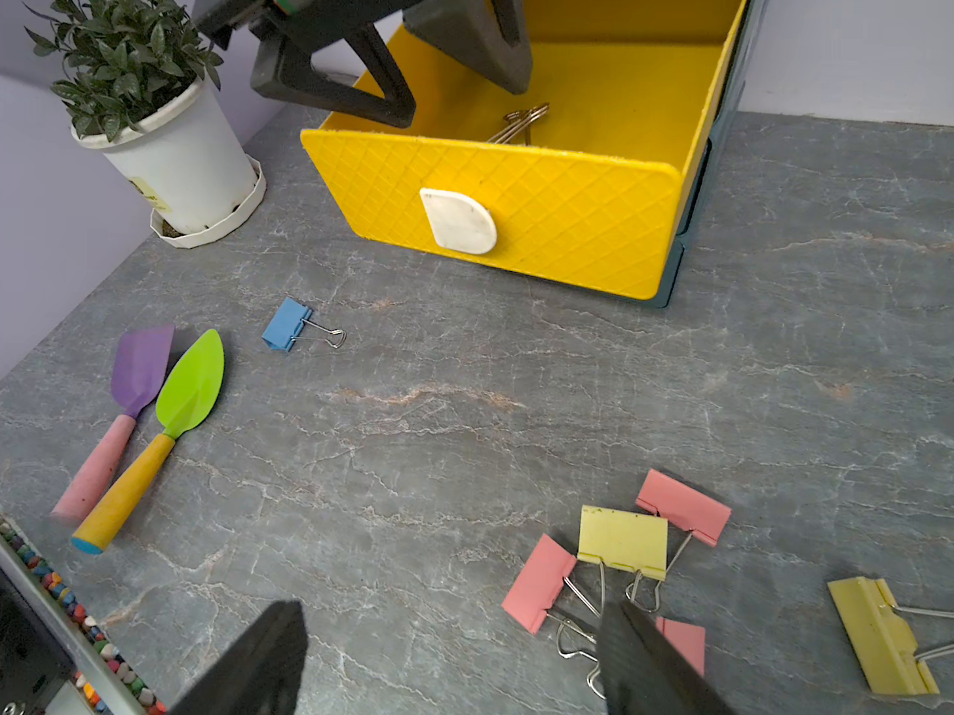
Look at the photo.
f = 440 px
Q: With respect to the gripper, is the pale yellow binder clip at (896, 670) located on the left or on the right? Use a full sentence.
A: Compared with the jaws, the pale yellow binder clip at (896, 670) is off to the right.
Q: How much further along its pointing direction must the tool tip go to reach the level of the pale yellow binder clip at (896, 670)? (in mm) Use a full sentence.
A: Looking down the gripper's axis, the fingertips are behind the pale yellow binder clip at (896, 670) by 77 millimetres.
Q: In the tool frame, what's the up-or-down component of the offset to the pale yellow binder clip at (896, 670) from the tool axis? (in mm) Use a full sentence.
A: On the wrist cam picture, the pale yellow binder clip at (896, 670) is away from where the fingers aim, vertically, by 133 millimetres down.
